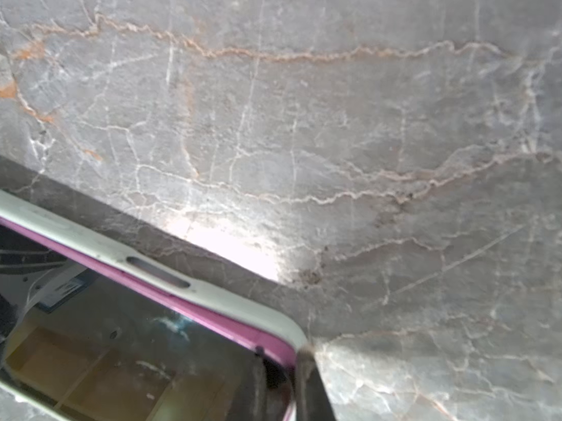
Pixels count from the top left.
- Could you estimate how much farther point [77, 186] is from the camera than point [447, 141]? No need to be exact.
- 3 centimeters
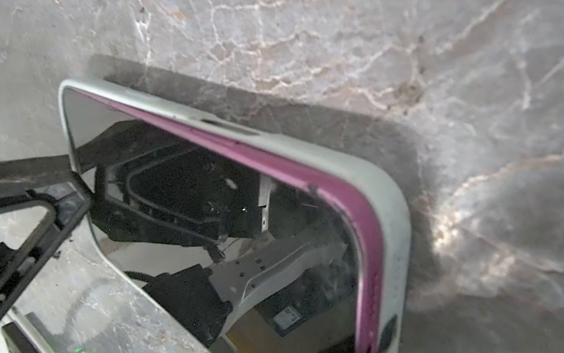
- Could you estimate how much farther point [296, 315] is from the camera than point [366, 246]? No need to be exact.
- 2 centimeters
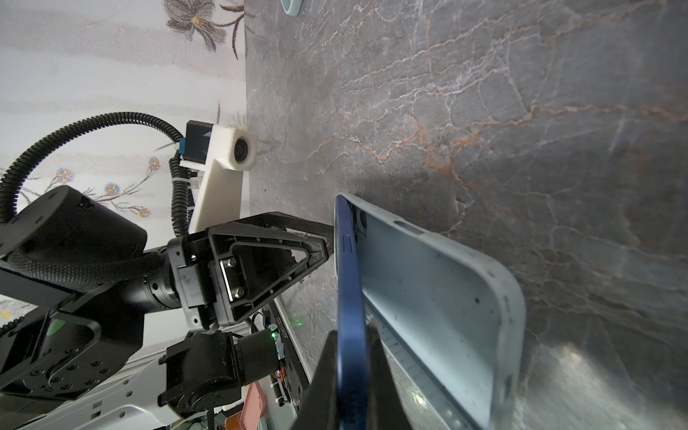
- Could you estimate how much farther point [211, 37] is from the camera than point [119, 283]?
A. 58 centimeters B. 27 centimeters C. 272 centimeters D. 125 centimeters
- B.
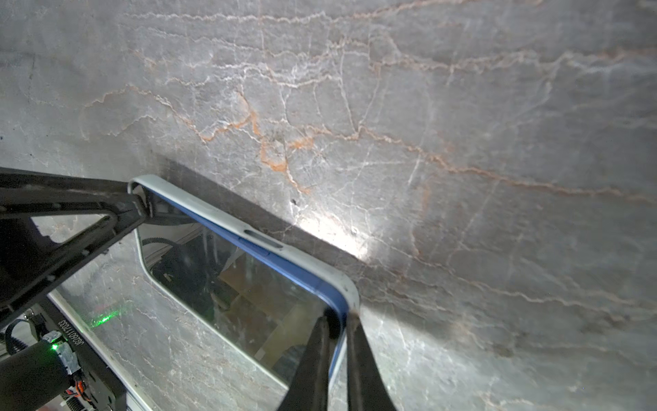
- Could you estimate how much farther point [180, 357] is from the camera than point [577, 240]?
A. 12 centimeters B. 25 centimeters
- A.
